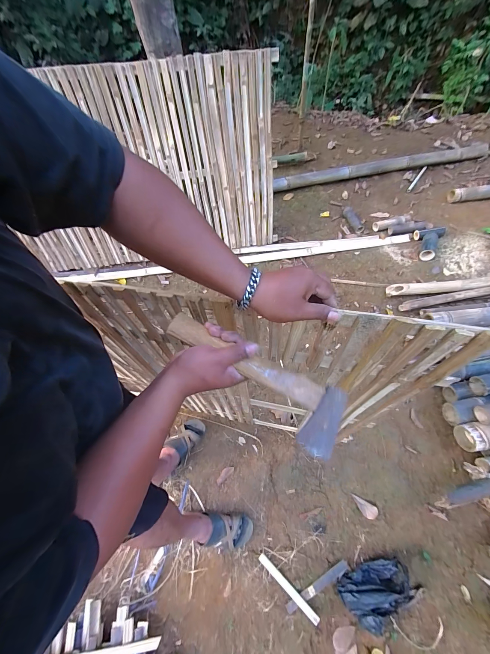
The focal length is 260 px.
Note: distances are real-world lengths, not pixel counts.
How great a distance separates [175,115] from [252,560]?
193.5cm

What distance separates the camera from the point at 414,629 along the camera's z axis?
0.821m

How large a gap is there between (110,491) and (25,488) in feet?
0.443

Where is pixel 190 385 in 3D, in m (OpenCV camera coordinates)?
(-0.070, 0.076, 0.334)

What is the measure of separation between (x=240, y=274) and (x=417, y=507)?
1181 millimetres

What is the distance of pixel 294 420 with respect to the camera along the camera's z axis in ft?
3.779

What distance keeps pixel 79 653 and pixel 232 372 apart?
3.724ft

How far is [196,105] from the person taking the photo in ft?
4.016

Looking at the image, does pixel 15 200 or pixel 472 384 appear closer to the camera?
pixel 15 200

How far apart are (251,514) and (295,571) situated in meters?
0.224

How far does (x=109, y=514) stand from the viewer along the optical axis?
282mm

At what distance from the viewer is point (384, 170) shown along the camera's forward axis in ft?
6.906

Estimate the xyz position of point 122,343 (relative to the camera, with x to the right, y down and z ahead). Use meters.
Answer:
(-0.294, 0.040, 0.628)

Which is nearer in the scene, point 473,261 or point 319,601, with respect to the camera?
point 319,601

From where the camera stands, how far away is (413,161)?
210.3cm

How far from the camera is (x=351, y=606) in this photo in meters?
0.831

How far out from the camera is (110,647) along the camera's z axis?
78.3cm

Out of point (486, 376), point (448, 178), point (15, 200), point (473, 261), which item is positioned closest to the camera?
point (15, 200)

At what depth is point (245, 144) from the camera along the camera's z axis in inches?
55.37

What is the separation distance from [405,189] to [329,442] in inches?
95.30

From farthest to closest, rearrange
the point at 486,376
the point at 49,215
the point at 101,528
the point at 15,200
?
1. the point at 486,376
2. the point at 101,528
3. the point at 49,215
4. the point at 15,200

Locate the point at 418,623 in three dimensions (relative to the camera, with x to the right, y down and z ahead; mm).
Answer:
(567, 969, 825)

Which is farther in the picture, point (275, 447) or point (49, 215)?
point (275, 447)
